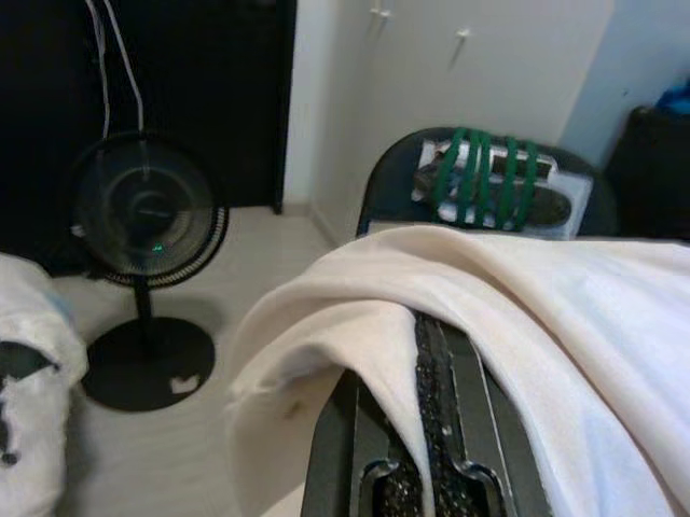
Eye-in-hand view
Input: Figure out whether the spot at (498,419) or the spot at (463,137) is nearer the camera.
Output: the spot at (498,419)
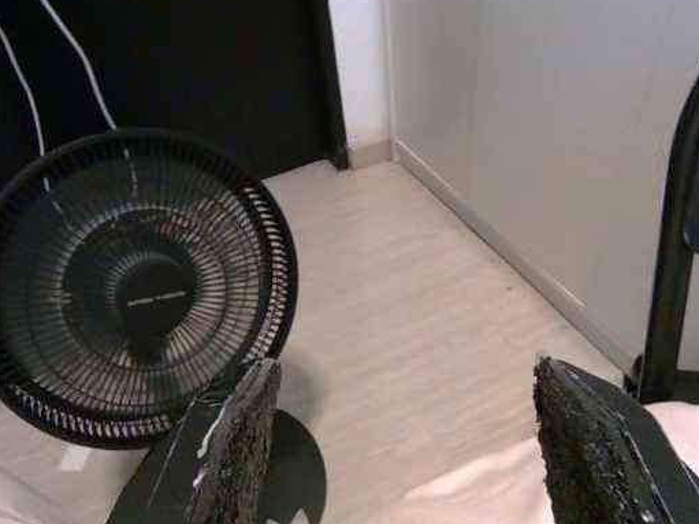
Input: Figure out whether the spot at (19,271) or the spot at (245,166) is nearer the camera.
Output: the spot at (19,271)
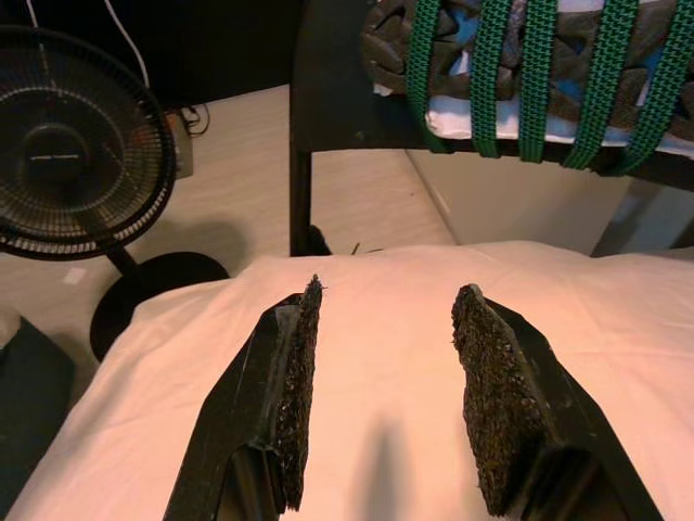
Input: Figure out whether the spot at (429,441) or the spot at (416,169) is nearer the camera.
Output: the spot at (429,441)
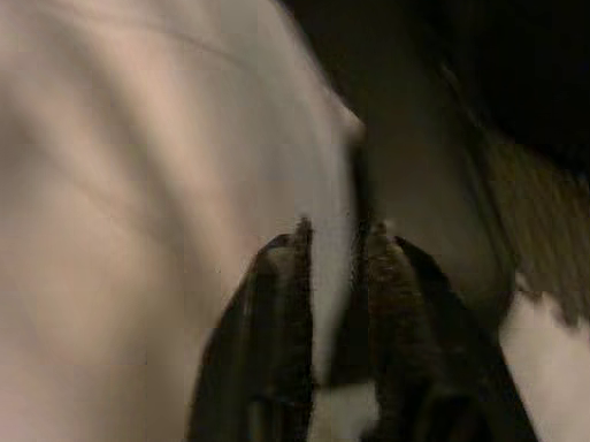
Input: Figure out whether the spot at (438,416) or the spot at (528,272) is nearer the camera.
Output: the spot at (438,416)
